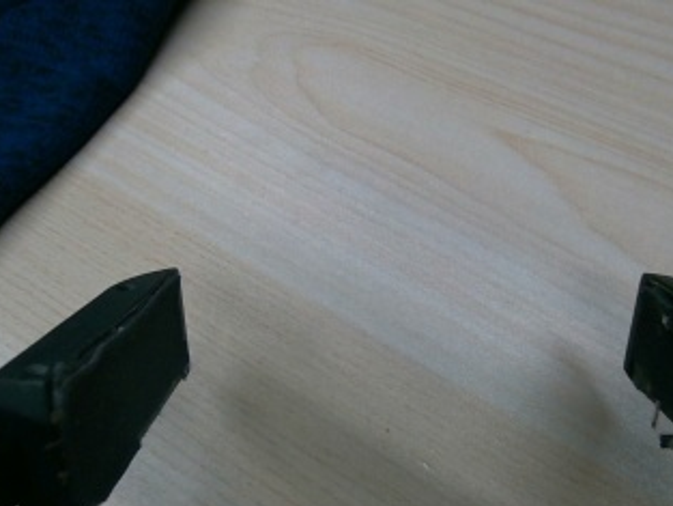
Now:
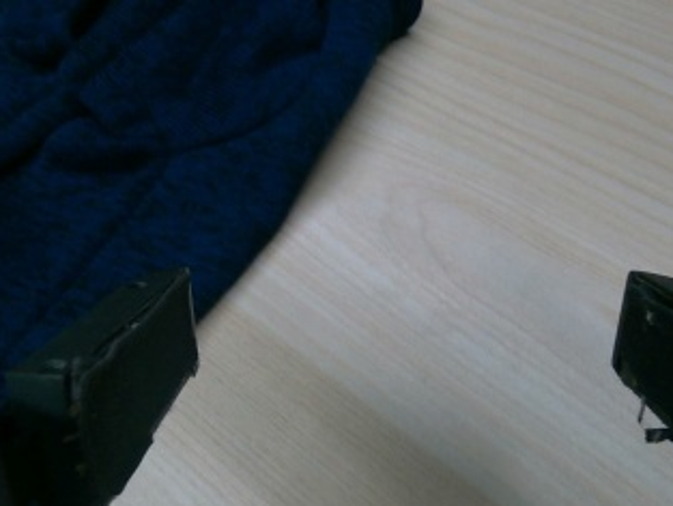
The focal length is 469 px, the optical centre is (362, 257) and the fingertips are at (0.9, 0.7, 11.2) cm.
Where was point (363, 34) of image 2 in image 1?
out of view
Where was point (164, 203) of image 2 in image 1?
out of view
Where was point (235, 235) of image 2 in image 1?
[74, 91]
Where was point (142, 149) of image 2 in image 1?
out of view
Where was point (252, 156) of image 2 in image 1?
[90, 3]
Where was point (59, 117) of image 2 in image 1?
out of view
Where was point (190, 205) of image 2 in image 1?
[23, 66]
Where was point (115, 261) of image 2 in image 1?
out of view
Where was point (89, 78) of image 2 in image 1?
out of view
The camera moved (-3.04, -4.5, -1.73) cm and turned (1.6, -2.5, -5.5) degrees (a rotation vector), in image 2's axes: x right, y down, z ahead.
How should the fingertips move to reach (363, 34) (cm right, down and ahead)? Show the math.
Same point in image 1: out of view, so can't triangulate
Estimated depth ~ 18.4 cm
Right of the camera = (x - centre x) * depth / focal length = (363 - 362) * 18.4 / 469 = 0.0 cm
Down from the camera = (y - centre y) * depth / focal length = (34 - 257) * 18.4 / 469 = -8.7 cm
Offset = (right, down, depth) - fingertips = (0.0, -8.7, 18.4) - (0.9, 0.7, 11.2) = (-0.9, -9.4, 7.2) cm
Would closing now pinch that exact spot? no
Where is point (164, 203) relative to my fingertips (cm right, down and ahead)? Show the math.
Same point in image 1: out of view, so can't triangulate
Estimated depth ~ 16.3 cm
Right of the camera = (x - centre x) * depth / focal length = (164 - 362) * 16.3 / 469 = -6.9 cm
Down from the camera = (y - centre y) * depth / focal length = (203 - 257) * 16.3 / 469 = -1.9 cm
Offset = (right, down, depth) - fingertips = (-6.9, -1.9, 16.3) - (0.9, 0.7, 11.2) = (-7.8, -2.6, 5.1) cm
Would closing now pinch that exact spot? no
